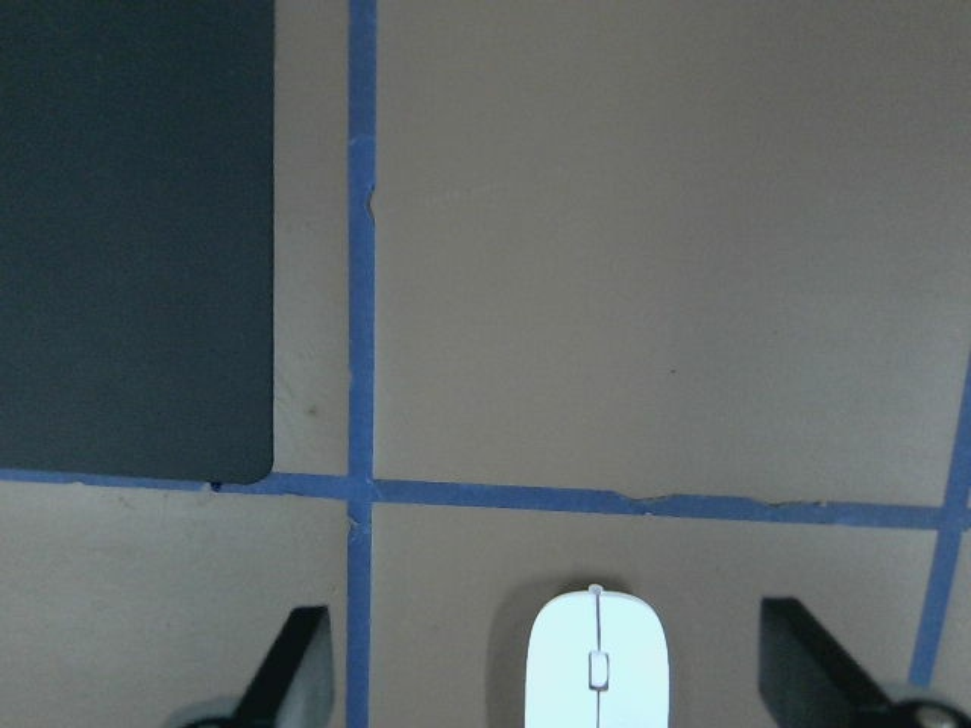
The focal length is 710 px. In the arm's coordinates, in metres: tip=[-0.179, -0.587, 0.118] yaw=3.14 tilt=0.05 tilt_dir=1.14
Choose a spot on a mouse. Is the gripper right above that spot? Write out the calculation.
Mouse: pixel (598, 674)
Where the gripper would land: (525, 459)
Error right in the image ≈ 0.026 m
Error up in the image ≈ -0.082 m
Image right, in the arm's axes = (cos(yaw), sin(yaw)) = (cos(3.14), sin(3.14)) = (-1.000, 0.002)
Image up, in the arm's axes = (-sin(yaw), cos(yaw)) = (-0.002, -1.000)
Move = error right × image right + error up × image up = 0.026 × (-1.000, 0.002) + (-0.082) × (-0.002, -1.000) = (-0.026, 0.082) m
Goal = tip + move = (-0.179, -0.587) + (-0.026, 0.082) = (-0.205, -0.505) m
Distance to move = √((-0.026)² + 0.082²) = 0.086 m
Lined up (within 0.02 m)? 0.086 ≥ 0.02, so no
